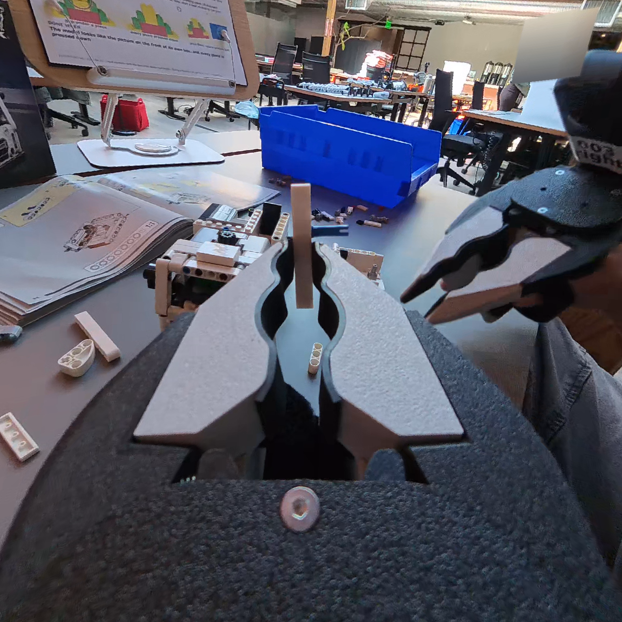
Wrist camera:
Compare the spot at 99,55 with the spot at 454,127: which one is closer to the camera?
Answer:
The spot at 99,55 is the nearer one.
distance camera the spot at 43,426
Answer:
18.1 cm, roughly.
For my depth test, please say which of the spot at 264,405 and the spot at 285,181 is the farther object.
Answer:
That would be the spot at 285,181.
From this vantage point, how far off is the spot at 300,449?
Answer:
Close to 19.0 cm.
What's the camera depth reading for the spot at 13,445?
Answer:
Roughly 16.9 cm.
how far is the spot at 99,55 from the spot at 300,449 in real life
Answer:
They're about 53.6 cm apart.
